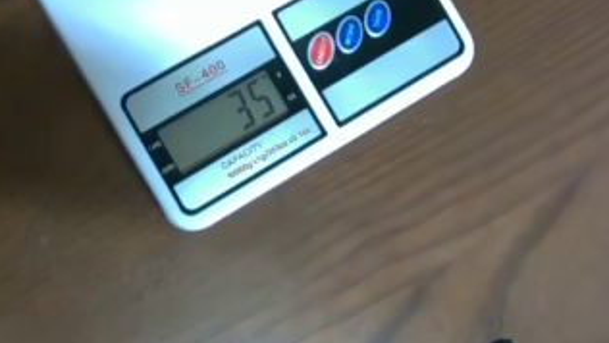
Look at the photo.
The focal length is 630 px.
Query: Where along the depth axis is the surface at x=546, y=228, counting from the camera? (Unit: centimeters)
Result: approximately 29.2 cm
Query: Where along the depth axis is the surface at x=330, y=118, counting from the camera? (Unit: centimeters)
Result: approximately 26.4 cm
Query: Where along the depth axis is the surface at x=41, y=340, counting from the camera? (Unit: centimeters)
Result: approximately 23.5 cm
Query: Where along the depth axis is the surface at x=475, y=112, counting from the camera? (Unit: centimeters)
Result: approximately 29.5 cm
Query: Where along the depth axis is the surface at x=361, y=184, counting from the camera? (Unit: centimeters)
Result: approximately 27.7 cm
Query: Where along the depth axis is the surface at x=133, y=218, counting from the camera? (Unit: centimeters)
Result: approximately 25.2 cm
